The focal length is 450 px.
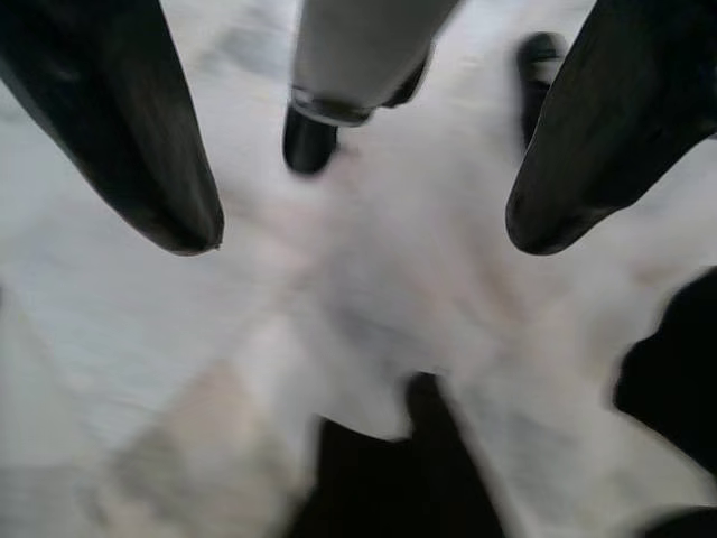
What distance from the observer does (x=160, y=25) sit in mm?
67

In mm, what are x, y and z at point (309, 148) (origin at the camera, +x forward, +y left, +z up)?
(546, 61, 159)

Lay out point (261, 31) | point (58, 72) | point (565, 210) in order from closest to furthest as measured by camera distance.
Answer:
point (58, 72), point (565, 210), point (261, 31)

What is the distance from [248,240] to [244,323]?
11.3 cm

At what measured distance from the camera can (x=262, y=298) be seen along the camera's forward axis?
0.60m

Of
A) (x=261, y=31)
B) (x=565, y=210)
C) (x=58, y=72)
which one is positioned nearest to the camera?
(x=58, y=72)

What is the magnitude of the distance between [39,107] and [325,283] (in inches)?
21.34

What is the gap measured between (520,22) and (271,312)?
1.660ft

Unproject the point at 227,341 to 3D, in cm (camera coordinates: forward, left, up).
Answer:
(60.7, 18.0, -8.9)

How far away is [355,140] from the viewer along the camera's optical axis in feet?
1.92

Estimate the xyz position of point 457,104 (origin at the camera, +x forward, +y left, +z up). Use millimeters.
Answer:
(582, -130, 227)

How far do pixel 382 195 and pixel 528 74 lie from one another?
248 mm

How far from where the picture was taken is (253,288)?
0.60 metres

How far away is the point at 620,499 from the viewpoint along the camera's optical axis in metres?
0.80

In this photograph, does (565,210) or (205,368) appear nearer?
(565,210)

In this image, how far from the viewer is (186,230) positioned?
3.33 inches

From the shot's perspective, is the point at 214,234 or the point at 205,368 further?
the point at 205,368

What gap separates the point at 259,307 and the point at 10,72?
556 millimetres

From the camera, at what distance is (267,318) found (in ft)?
1.99

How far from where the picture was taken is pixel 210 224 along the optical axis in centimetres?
9.2

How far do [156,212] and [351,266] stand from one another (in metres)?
0.53

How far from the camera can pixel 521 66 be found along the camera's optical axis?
0.58 metres
